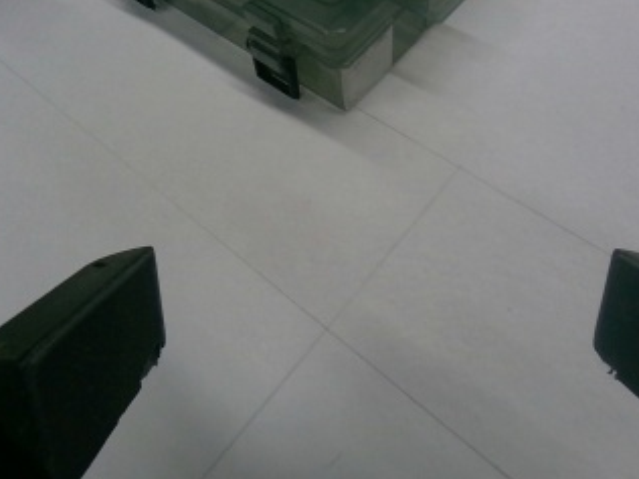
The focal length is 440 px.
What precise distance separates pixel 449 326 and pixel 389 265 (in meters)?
0.034

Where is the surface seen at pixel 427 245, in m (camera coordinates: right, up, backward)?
(0.046, -0.003, -0.184)

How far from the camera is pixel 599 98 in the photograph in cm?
20.0

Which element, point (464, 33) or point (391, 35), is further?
point (464, 33)

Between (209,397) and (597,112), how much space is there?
0.694 ft

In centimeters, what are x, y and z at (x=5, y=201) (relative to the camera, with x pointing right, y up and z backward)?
(-15.9, 1.9, -22.6)

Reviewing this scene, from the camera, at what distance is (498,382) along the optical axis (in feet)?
0.521

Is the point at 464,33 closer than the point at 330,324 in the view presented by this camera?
No

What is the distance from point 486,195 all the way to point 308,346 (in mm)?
100

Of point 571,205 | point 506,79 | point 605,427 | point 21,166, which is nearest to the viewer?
point 605,427

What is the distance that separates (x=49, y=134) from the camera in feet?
0.789

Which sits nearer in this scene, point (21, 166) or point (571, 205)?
point (571, 205)

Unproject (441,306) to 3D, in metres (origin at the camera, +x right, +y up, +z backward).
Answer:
(0.049, -0.027, -0.173)

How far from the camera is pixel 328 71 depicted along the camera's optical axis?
0.630 feet

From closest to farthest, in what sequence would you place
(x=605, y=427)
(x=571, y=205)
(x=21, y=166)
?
(x=605, y=427)
(x=571, y=205)
(x=21, y=166)

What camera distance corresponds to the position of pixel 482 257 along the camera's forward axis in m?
0.179

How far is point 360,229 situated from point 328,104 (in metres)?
0.071

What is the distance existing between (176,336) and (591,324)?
164 mm

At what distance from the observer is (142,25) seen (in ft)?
0.869

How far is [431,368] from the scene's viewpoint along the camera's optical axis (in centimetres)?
16.4

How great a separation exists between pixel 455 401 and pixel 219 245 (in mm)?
117

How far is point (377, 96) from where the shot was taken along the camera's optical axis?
8.59 inches

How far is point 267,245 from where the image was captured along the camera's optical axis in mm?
195
